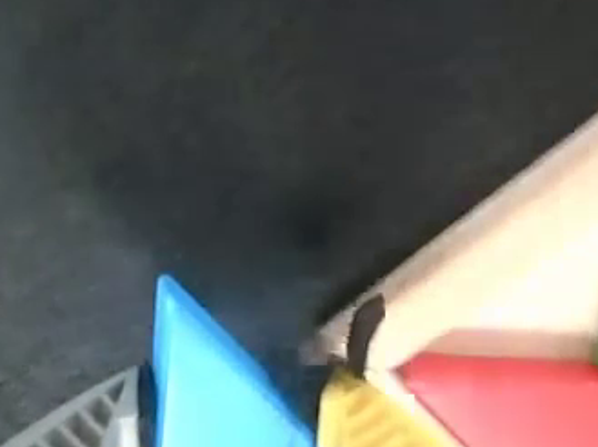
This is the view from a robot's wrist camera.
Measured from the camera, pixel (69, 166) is 5 in away.
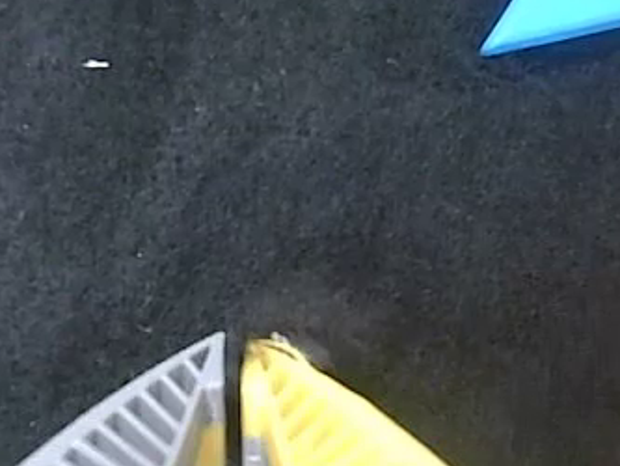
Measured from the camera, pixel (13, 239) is 6 in away.
